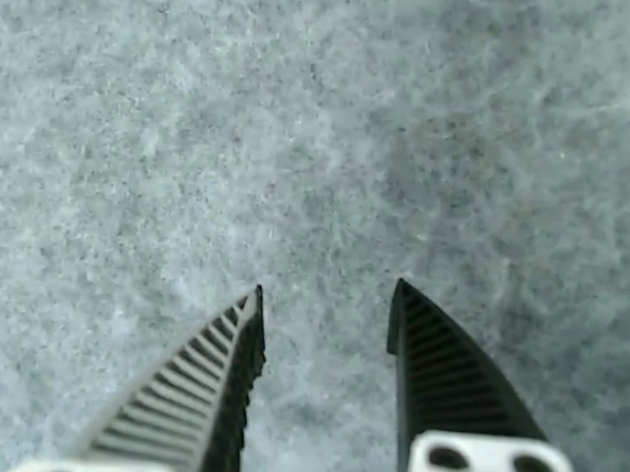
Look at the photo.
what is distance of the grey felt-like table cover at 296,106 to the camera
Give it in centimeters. 14.4 centimeters
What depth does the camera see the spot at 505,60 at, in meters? 0.138 meters
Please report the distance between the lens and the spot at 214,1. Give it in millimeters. 147 millimeters
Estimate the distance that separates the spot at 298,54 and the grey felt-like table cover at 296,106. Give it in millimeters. 15 millimeters
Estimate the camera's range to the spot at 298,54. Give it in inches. 5.7 inches
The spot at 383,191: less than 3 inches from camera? Nope
